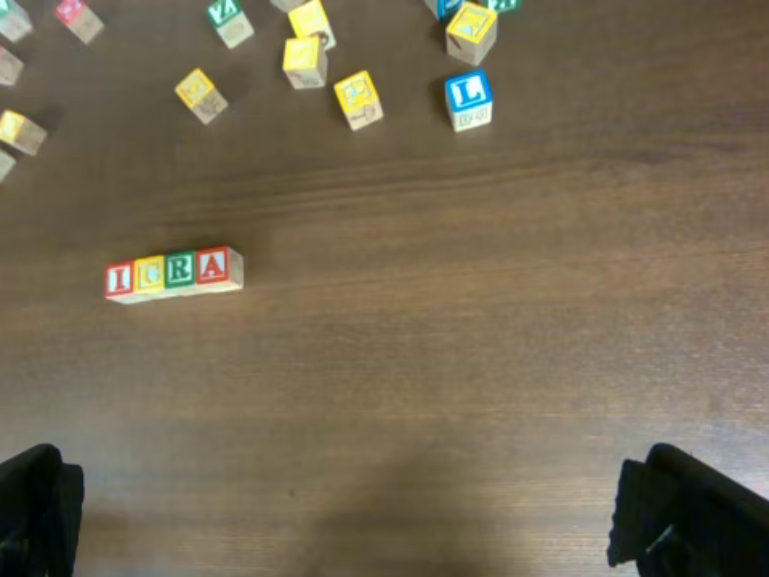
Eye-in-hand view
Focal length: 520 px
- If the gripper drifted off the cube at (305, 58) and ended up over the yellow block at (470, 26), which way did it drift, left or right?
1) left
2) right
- 2
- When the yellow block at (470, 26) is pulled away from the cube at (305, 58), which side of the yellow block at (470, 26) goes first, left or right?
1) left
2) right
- 2
